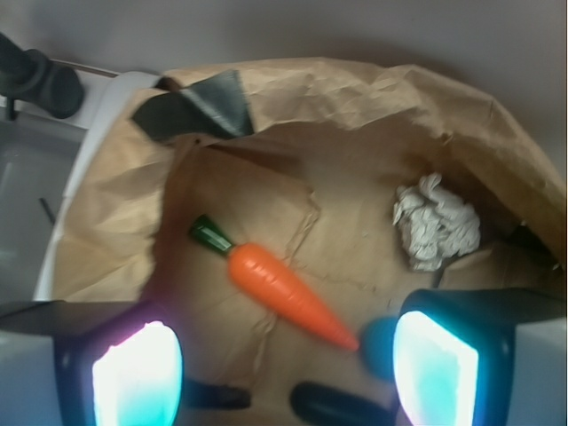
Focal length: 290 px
1. width of the scrunched white rag more than 2 cm? (Y/N)
Y
2. Which side is the scrunched white rag on compared to the carrot in the image, right or left?
right
3. For a robot that picked up the carrot, which way would it carry it to reach the blue ball, left or right in the frame?
right
